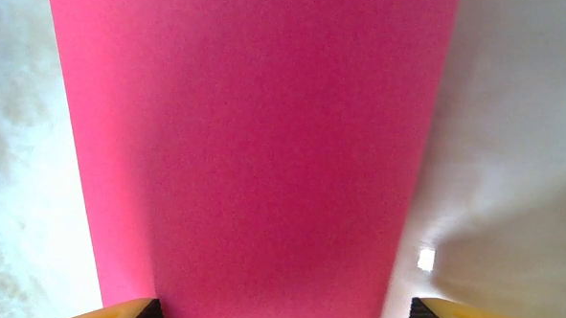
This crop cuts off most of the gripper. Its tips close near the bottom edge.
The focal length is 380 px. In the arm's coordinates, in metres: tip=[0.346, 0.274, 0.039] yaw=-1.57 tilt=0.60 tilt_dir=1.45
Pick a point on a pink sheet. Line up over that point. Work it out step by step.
Pink sheet: pixel (251, 79)
Spot straight below the gripper: (295, 307)
Gap right in the picture ≈ -0.009 m
Gap up in the picture ≈ 0.057 m
Picture right, in the arm's axes = (cos(yaw), sin(yaw)) = (cos(-1.57), sin(-1.57)) = (0.001, -1.000)
Picture up, in the arm's axes = (-sin(yaw), cos(yaw)) = (1.000, 0.001)
Move = gap right * picture right + gap up * picture up = -0.009 * (0.001, -1.000) + 0.057 * (1.000, 0.001) = (0.057, 0.009) m
Target = tip + move = (0.346, 0.274) + (0.057, 0.009) = (0.403, 0.283) m
Length of the move = sqrt(0.057^2 + 0.009^2) = 0.058 m
Lined up to begin with (within 0.02 m)? 0.058 >= 0.02, so no
